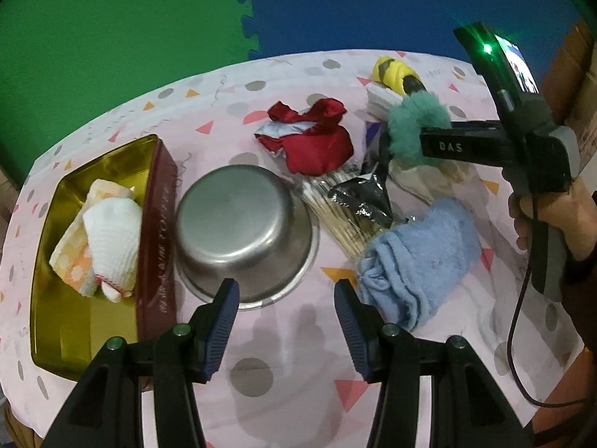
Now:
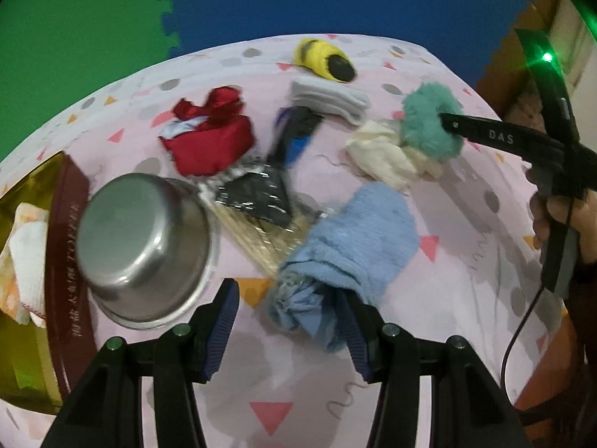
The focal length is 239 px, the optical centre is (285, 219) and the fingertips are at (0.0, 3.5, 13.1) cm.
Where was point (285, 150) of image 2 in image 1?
[387, 162]
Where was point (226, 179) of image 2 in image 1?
[330, 181]
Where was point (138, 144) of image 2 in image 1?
[231, 138]
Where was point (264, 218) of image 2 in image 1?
[370, 219]
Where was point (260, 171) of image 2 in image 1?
[367, 178]
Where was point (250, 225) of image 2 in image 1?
[350, 223]
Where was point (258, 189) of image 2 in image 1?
[364, 193]
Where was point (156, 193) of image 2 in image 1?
[271, 186]
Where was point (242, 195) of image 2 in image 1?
[350, 197]
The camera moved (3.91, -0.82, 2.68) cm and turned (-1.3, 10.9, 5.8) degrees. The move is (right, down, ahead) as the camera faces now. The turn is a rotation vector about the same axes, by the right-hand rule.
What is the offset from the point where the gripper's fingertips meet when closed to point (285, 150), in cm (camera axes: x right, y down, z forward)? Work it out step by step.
Match in image 1: (387, 162)
Lens distortion: too large to triangulate
Depth ≈ 16.7 cm
Right of the camera = (x − centre x) × depth ÷ focal length = (285 − 285) × 16.7 ÷ 239 = 0.0 cm
Down from the camera = (y − centre y) × depth ÷ focal length = (150 − 219) × 16.7 ÷ 239 = -4.8 cm
From the fingertips = (right, down, depth) − fingertips = (0.0, -4.8, 16.7) − (0.0, 3.5, 13.1) = (0.0, -8.3, 3.6) cm
If I closed now, would that point be between the fingertips? no
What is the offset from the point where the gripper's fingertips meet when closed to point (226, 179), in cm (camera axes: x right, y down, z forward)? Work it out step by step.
Match in image 1: (330, 181)
Lens distortion: small
With the camera's turn undone = (330, 181) rotated by (1.3, -10.9, -5.8) degrees = (280, 174)
Parallax in x = 280 − 226 = 54 px
Pixels from centre = 280 − 285 = -5 px
Depth = (focal length × move right − pixels from centre × move ahead) ÷ parallax = (239 × 3.91 − (-5) × 2.68) ÷ 54 = (934.49 − (-13.4)) ÷ 54 = 947.89 ÷ 54 = 17.6 cm
Right of the camera ≈ -4.5 cm
Down from the camera ≈ -3.0 cm
From the fingertips = (right, down, depth) − fingertips = (-4.5, -3.0, 17.6) − (0.0, 3.5, 13.1) = (-4.5, -6.5, 4.5) cm
If I closed now, would that point be between the fingertips? no
